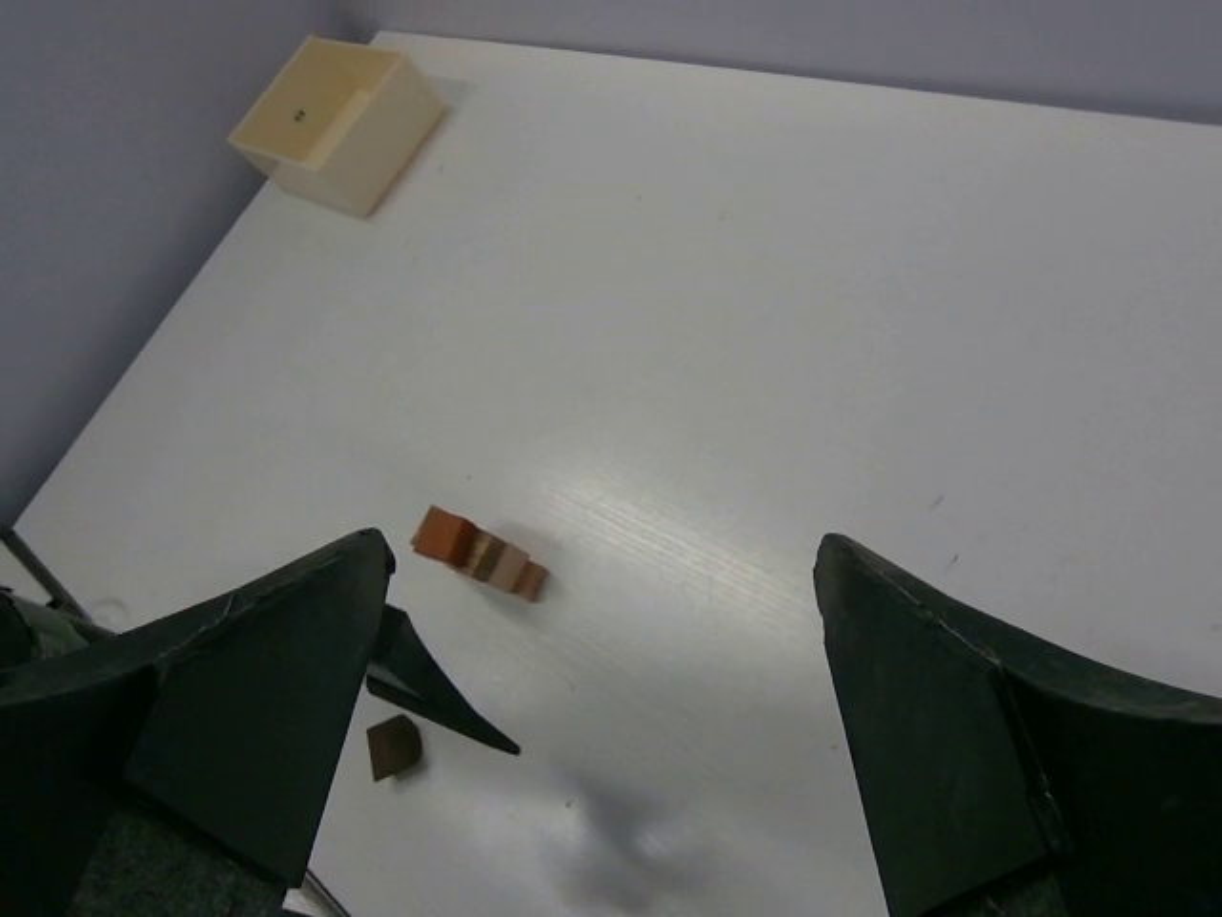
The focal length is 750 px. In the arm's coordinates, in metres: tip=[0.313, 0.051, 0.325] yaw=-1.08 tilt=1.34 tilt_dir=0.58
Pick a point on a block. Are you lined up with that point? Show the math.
Block: at (396, 746)
Spot straight below the gripper: (836, 720)
Offset right in the picture: about -0.281 m
Offset up in the picture: about -0.008 m
Picture right, in the arm's axes = (cos(yaw), sin(yaw)) = (cos(-1.08), sin(-1.08)) = (0.471, -0.882)
Picture up, in the arm's axes = (-sin(yaw), cos(yaw)) = (0.882, 0.471)
Move = offset right * picture right + offset up * picture up = -0.281 * (0.471, -0.882) + (-0.008) * (0.882, 0.471) = (-0.139, 0.244) m
Goal = tip + move = (0.313, 0.051) + (-0.139, 0.244) = (0.174, 0.295) m
Length of the move = sqrt((-0.139)^2 + 0.244^2) = 0.281 m
Lined up (within 0.02 m)? 0.281 >= 0.02, so no
